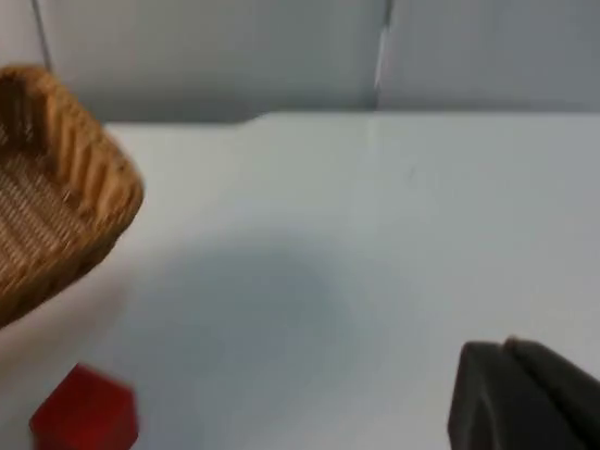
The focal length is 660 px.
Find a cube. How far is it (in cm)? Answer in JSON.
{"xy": [85, 412], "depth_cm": 44.0}
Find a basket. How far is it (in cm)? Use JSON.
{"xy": [2, 201], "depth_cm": 54.6}
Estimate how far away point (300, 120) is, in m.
0.82
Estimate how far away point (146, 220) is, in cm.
67.6
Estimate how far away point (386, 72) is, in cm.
81.2
